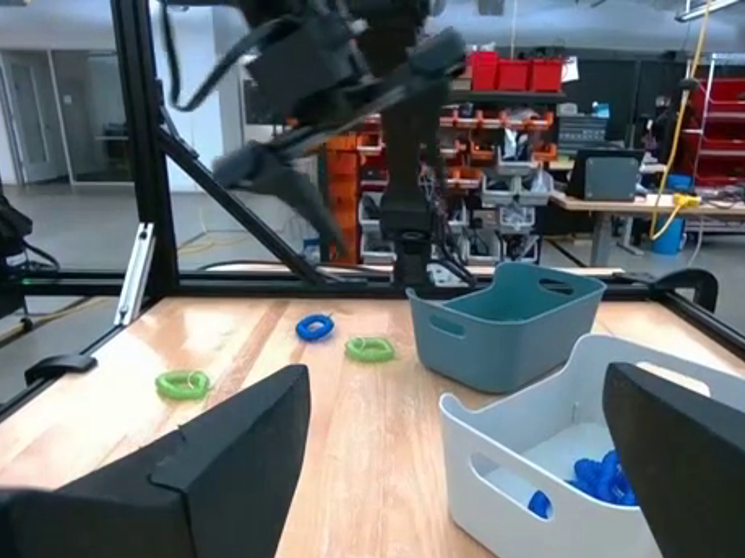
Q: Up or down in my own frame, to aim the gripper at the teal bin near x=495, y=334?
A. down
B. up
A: A
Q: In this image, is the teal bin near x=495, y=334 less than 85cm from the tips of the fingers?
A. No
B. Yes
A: B
